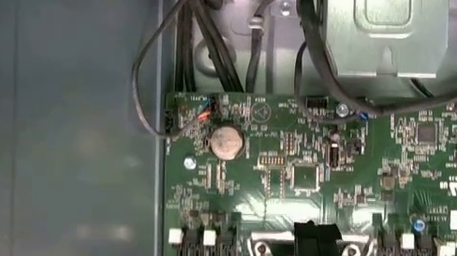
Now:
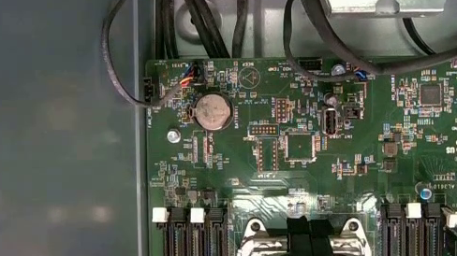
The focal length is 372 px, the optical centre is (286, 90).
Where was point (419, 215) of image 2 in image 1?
[412, 245]
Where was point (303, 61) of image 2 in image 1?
[311, 99]
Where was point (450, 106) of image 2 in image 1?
[445, 145]
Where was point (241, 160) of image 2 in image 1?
[250, 187]
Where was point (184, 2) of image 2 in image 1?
[202, 39]
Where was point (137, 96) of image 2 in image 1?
[158, 128]
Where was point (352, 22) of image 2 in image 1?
hidden
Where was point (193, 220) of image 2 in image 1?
[205, 241]
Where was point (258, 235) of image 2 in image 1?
out of view
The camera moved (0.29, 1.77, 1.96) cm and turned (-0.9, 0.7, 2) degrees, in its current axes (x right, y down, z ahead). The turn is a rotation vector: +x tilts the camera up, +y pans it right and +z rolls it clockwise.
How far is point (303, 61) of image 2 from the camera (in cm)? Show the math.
Same point in image 1: (311, 99)
Lens distortion: small
Corrected for the turn = (311, 99) rotated by (0.9, -0.7, -2) degrees = (307, 92)
Disparity in y = 92 - 61 = 31 px
Pixels from centre = 92 - 90 = 2 px
Depth = (focal length * move down - pixels from centre * move ahead) / disparity = (372 * 1.77 - 2 * 1.96) / 31 = (658.44 - 3.92) / 31 = 654.52 / 31 = 21.1 cm
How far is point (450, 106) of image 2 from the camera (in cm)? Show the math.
Same point in image 1: (445, 145)
Lens distortion: small
Corrected for the turn = (445, 145) rotated by (0.9, -0.7, -2) degrees = (441, 133)
Disparity in y = 133 - 106 = 27 px
Pixels from centre = 133 - 90 = 43 px
Depth = (focal length * move down - pixels from centre * move ahead) / disparity = (372 * 1.77 - 43 * 1.96) / 27 = (658.44 - 84.28) / 27 = 574.16 / 27 = 21.3 cm
